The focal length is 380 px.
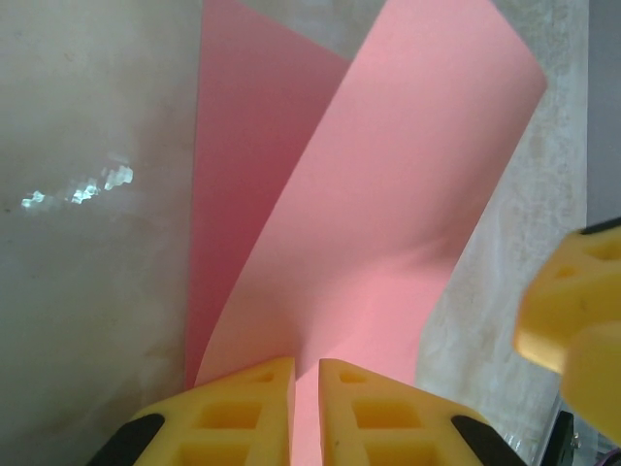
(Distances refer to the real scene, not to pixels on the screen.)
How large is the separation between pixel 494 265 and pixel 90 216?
200 mm

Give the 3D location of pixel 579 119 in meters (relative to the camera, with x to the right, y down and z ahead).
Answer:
(0.241, -0.102, 0.331)

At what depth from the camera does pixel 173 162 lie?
7.3 centimetres

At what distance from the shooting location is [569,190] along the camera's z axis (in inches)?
12.75

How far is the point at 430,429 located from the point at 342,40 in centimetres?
9.6

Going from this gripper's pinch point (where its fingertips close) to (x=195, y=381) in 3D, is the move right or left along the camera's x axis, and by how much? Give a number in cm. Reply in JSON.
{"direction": "left", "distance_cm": 2.4}

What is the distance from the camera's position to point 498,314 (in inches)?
8.51

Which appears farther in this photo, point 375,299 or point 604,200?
point 604,200

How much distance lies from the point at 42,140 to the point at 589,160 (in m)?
0.551

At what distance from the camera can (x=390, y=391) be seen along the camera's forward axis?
7.3cm

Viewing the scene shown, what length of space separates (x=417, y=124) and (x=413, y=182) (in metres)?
0.019

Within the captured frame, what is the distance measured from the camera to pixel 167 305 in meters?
0.075

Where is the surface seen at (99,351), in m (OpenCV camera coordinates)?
(-0.036, 0.020, 0.066)

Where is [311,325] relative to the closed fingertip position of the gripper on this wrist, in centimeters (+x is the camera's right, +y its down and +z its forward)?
(0.1, -1.1, 0.7)

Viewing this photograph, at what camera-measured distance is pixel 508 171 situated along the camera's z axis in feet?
0.688

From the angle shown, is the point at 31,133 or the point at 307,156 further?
the point at 307,156

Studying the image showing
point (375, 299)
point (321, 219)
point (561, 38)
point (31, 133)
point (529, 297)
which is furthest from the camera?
point (561, 38)

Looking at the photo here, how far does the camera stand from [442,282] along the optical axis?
0.529 feet

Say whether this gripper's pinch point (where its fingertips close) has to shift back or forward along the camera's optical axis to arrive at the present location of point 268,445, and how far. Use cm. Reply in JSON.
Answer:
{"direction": "back", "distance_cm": 3.7}

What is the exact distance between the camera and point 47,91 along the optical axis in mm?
58

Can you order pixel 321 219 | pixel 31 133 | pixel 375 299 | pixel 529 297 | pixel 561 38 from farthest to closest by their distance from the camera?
1. pixel 561 38
2. pixel 375 299
3. pixel 321 219
4. pixel 529 297
5. pixel 31 133

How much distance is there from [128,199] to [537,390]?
1.117ft

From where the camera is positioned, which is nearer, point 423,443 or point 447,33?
point 423,443

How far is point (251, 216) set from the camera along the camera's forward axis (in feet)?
0.279

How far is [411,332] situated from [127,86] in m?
0.124

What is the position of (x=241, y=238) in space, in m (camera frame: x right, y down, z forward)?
(-0.014, 0.000, 0.084)

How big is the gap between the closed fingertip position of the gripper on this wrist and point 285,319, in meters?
0.015
